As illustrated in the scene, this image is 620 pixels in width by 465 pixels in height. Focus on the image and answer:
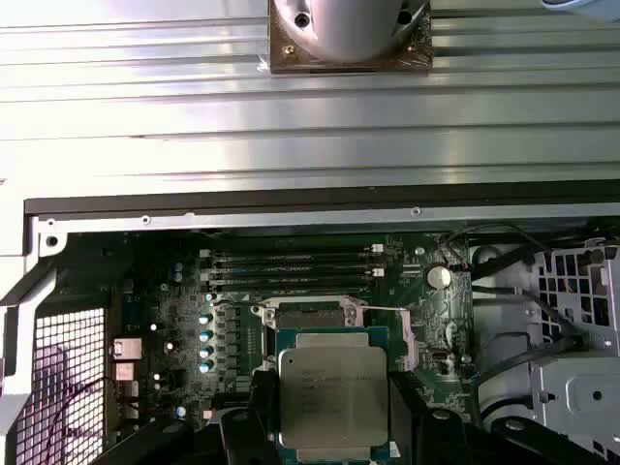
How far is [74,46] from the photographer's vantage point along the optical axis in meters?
0.37

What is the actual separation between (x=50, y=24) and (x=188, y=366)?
356 millimetres

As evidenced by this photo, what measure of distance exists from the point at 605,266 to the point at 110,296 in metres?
0.37

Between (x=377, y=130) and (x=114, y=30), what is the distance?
0.897 ft

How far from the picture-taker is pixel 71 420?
0.26 metres

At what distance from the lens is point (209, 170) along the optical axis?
0.36m

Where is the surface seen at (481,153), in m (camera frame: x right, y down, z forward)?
(0.159, -0.078, 0.353)

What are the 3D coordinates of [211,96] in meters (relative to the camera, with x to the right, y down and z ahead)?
(-0.093, -0.134, 0.362)

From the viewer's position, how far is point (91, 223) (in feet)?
0.64

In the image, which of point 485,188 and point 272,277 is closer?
point 485,188

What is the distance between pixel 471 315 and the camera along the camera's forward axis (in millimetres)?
335

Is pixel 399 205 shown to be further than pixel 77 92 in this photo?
No

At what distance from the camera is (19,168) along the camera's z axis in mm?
361

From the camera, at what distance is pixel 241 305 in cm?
33.7

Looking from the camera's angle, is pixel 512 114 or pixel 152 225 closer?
pixel 152 225

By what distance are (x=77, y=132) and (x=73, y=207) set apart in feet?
0.70

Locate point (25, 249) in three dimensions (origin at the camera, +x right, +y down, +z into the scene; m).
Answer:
(-0.147, 0.006, 0.196)

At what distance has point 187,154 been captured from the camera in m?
0.36

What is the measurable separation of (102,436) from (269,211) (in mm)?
241

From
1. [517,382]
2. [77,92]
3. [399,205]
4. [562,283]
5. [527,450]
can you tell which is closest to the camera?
[527,450]

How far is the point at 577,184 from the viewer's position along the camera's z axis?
7.62 inches

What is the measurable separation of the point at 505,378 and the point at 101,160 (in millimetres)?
423

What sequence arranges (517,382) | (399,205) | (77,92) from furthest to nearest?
(77,92), (517,382), (399,205)
